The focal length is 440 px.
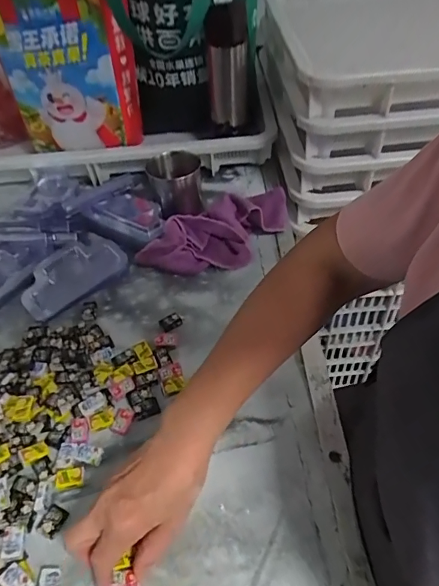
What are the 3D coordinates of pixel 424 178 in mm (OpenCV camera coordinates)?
(142, -80, 306)

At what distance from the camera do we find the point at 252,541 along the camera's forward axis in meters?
0.388

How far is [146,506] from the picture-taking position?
334 mm

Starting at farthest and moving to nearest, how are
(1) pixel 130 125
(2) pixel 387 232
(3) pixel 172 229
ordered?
(1) pixel 130 125
(3) pixel 172 229
(2) pixel 387 232

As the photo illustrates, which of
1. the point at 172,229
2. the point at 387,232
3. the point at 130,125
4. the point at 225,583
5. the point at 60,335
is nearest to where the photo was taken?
the point at 387,232

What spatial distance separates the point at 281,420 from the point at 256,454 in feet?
0.144

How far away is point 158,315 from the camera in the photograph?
0.569m

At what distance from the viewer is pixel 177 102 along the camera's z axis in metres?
0.766

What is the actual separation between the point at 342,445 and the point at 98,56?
1.945 ft

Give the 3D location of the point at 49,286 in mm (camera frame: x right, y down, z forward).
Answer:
(-225, -9, 582)

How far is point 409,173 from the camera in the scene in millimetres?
322

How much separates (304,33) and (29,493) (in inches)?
24.81

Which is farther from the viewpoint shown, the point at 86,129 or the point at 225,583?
the point at 86,129

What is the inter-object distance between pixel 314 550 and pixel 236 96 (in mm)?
611

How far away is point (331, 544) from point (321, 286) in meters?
0.225

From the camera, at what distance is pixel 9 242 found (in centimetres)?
62.8

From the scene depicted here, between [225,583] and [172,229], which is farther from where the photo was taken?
[172,229]

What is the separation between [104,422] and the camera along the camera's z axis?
46.3 centimetres

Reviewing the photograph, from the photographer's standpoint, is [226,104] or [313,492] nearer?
[313,492]

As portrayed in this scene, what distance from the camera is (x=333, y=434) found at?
444 mm

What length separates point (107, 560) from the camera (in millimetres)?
334

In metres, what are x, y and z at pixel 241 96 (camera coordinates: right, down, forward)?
(0.034, -0.307, 0.691)

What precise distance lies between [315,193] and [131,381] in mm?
404
